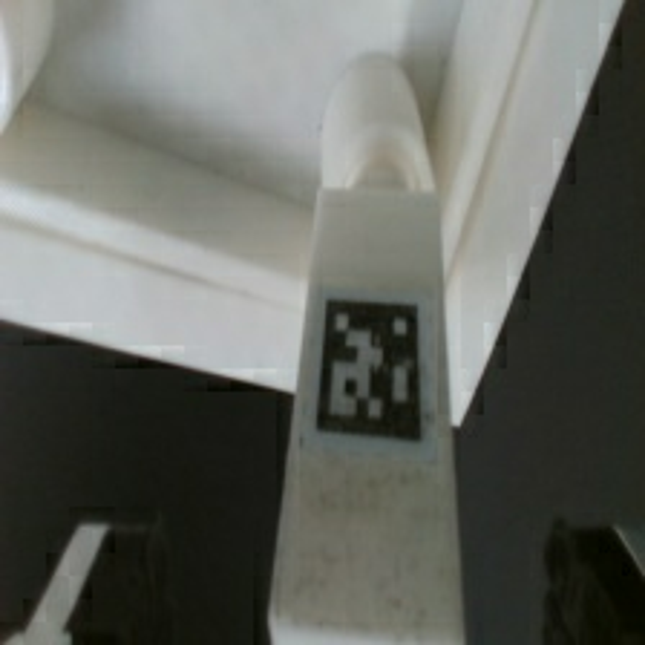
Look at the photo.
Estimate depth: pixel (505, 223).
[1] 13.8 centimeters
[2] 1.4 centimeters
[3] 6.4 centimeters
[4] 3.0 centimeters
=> [1]
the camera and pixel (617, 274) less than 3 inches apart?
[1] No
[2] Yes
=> [1]
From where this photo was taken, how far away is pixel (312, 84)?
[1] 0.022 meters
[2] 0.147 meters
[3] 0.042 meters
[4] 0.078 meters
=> [2]
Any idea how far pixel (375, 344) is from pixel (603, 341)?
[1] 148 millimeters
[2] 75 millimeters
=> [1]
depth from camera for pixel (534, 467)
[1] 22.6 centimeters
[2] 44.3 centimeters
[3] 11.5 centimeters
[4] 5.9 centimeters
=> [1]
